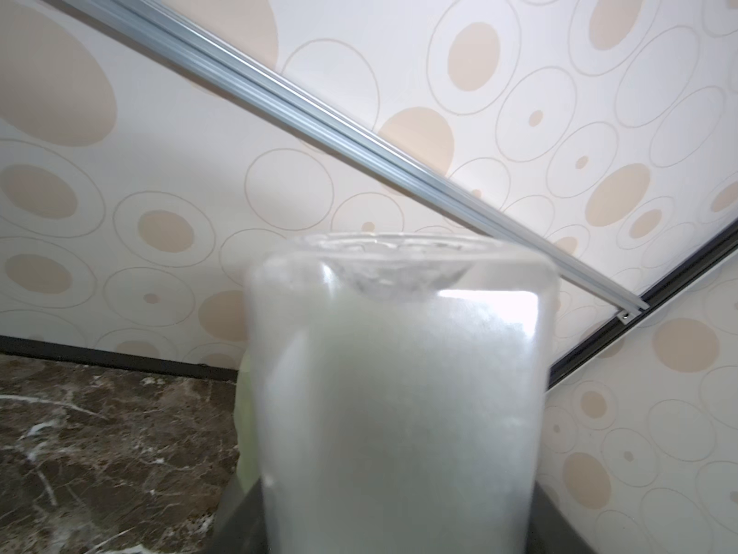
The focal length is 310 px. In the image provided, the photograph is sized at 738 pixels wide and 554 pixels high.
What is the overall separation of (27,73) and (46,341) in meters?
0.34

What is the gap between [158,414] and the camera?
0.45 m

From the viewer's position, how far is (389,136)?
14.26 inches

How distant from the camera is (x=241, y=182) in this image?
1.234 feet

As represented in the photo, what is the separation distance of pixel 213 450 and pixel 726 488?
2.792ft

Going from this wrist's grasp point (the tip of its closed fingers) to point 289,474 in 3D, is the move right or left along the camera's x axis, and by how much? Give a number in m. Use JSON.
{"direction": "left", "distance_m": 0.022}

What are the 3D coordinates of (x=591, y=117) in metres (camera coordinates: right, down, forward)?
(0.290, -0.194, 0.378)

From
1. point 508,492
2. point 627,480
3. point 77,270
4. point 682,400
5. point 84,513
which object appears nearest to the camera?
point 508,492

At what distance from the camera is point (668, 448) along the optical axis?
56.7 cm

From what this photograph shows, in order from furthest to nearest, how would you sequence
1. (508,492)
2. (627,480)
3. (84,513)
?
(627,480) > (84,513) > (508,492)

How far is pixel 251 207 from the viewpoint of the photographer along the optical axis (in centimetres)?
39.8

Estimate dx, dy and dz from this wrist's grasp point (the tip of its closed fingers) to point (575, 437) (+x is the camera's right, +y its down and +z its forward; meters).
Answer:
(0.499, 0.315, 0.619)

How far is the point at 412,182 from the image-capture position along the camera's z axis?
1.207ft

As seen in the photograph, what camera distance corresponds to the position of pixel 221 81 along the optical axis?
280 millimetres

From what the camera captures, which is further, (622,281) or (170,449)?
(622,281)

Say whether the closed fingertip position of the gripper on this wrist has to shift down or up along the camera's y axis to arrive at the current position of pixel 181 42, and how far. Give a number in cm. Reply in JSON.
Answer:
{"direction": "up", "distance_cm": 22.9}

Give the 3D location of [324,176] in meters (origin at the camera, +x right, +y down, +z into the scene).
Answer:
(-0.052, -0.115, 0.385)

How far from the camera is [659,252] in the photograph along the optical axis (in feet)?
1.87

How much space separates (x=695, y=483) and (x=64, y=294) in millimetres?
1056

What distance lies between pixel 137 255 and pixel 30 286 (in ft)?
0.43

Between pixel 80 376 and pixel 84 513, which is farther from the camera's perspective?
pixel 80 376

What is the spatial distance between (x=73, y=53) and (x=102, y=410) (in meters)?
0.38

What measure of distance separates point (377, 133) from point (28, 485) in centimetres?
51.0

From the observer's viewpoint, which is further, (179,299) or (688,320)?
(688,320)

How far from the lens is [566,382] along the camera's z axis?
30.07 inches

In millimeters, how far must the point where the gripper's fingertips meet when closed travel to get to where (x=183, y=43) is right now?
326

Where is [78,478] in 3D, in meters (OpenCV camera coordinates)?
(-0.321, 0.210, 0.373)
